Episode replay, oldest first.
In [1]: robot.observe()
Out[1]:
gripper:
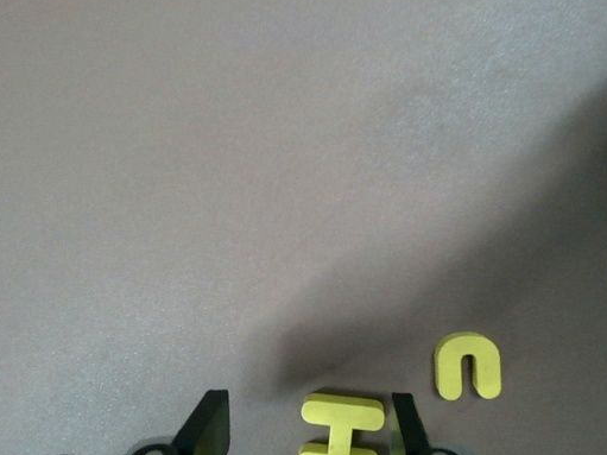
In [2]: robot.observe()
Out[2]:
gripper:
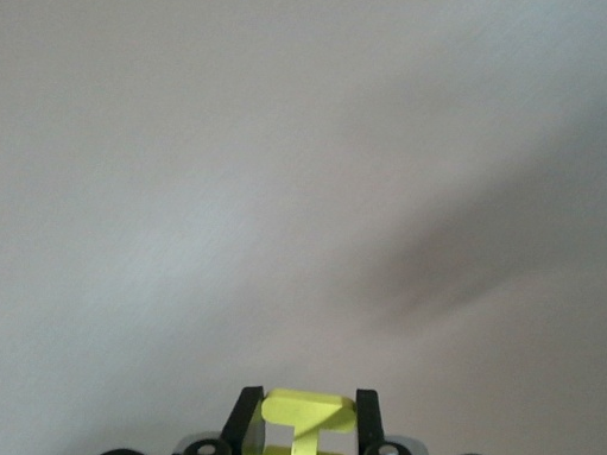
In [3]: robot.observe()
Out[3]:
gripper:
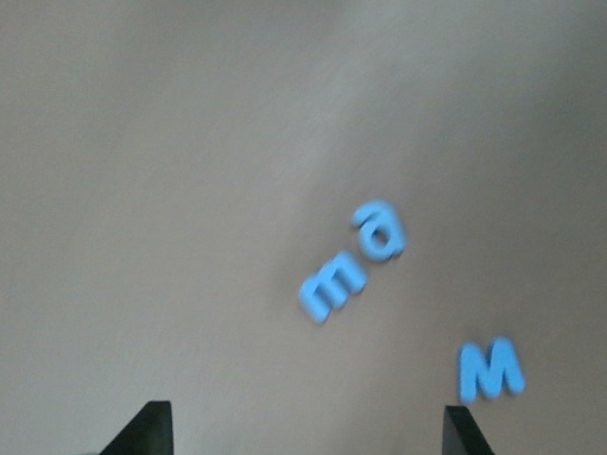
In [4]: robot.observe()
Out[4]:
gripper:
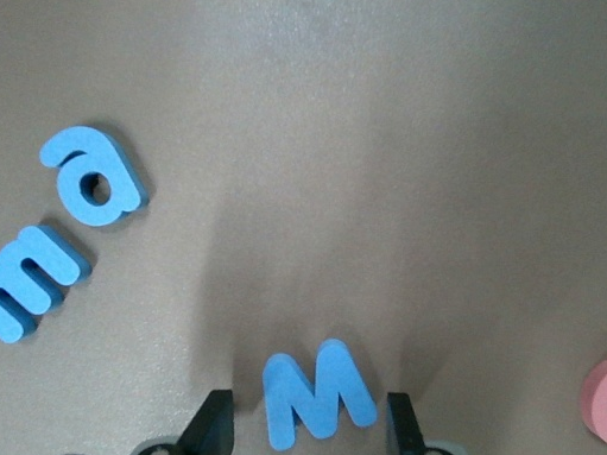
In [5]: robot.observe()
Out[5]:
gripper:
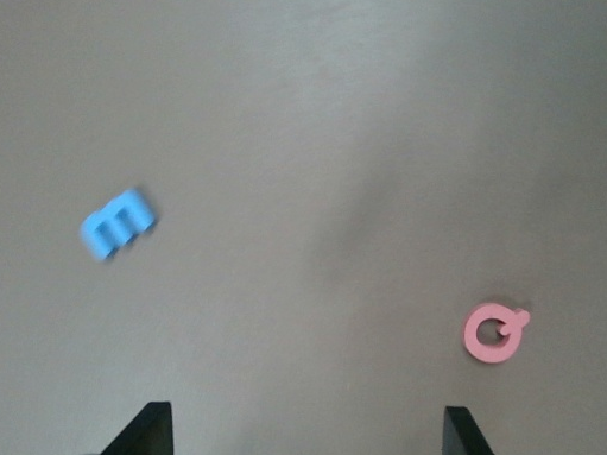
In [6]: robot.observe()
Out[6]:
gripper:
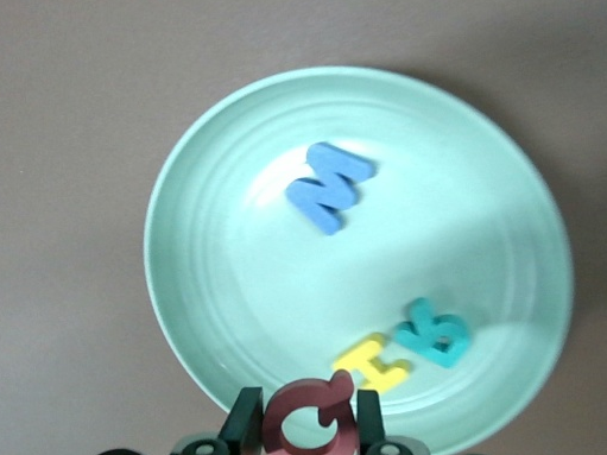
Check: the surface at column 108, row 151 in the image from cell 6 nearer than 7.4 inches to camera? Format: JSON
{"answer": false}
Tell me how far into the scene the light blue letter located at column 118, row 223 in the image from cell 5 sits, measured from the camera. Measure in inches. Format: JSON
{"answer_in": 10.4}
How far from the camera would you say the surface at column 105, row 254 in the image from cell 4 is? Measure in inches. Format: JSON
{"answer_in": 6.4}
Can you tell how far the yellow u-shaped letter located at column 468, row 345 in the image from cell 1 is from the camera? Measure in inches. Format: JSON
{"answer_in": 6.5}
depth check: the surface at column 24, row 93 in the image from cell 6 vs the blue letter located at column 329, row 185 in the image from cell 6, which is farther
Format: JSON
{"answer": "surface at column 24, row 93 in the image from cell 6"}
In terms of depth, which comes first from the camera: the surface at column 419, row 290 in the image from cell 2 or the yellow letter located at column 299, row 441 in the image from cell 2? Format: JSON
{"answer": "yellow letter located at column 299, row 441 in the image from cell 2"}
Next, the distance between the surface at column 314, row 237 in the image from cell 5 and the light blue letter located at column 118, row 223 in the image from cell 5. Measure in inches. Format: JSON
{"answer_in": 4.3}
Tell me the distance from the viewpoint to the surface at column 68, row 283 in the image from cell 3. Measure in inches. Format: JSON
{"answer_in": 10.9}
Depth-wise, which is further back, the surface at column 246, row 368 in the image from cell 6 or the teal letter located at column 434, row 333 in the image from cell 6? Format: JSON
{"answer": "surface at column 246, row 368 in the image from cell 6"}
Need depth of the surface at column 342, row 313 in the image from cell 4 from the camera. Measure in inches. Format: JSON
{"answer_in": 6.4}
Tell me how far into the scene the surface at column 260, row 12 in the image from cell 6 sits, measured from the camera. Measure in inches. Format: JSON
{"answer_in": 8.3}
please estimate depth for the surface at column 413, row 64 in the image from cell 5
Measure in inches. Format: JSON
{"answer_in": 10.1}
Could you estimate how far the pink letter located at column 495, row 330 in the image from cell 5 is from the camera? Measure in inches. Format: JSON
{"answer_in": 9.9}
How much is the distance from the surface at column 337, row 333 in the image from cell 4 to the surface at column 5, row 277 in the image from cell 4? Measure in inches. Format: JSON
{"answer_in": 4.4}
